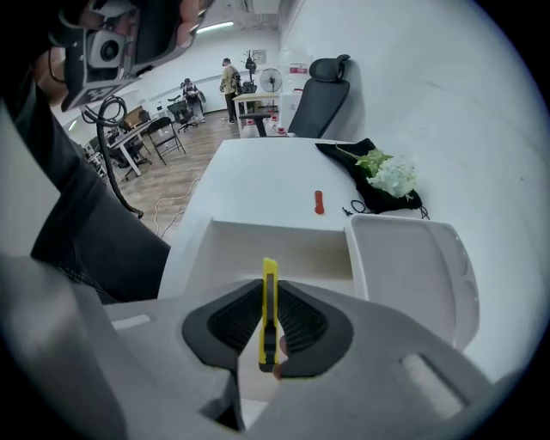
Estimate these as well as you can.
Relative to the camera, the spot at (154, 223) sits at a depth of one hundred twelve centimetres.
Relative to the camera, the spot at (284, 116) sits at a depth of one hundred seventeen centimetres.
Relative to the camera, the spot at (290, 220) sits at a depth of twenty-two centimetres.
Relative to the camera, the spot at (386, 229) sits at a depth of thirteen centimetres.
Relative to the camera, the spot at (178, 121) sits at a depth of two hundred sixty-five centimetres.
